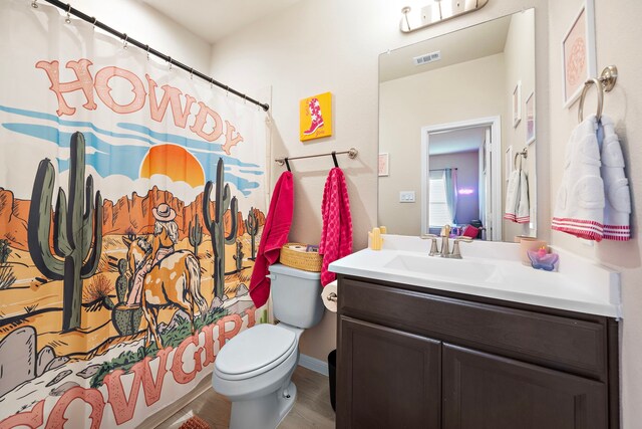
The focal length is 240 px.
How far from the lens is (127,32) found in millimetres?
1693

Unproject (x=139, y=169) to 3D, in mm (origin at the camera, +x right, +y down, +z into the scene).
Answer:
(-905, -226, 1193)

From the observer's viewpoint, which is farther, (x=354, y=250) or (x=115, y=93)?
(x=354, y=250)

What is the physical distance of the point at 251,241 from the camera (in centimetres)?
179

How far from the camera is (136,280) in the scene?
3.87 feet

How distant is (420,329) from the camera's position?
88cm

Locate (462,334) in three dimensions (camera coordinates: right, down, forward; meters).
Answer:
(0.48, 0.40, 0.81)

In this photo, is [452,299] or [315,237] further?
[315,237]

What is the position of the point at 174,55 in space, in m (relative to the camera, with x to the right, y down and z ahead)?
(-1.20, -1.29, 1.94)

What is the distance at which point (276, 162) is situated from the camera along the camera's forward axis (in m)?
1.88

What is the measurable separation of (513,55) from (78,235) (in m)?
2.17

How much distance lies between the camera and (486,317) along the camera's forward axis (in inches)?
30.6

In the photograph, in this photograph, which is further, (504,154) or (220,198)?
(220,198)

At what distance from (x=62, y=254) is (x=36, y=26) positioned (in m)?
0.90

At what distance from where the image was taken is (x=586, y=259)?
79cm

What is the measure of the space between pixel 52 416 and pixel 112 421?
0.76 ft

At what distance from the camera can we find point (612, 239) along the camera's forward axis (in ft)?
2.04

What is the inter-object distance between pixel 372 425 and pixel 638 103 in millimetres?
1322

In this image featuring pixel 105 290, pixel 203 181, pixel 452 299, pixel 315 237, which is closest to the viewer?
pixel 452 299

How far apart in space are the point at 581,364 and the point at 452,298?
13.3 inches

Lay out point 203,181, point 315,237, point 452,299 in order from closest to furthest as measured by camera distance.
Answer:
point 452,299
point 203,181
point 315,237

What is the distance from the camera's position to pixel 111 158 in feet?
3.63

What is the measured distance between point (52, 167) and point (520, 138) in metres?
2.06
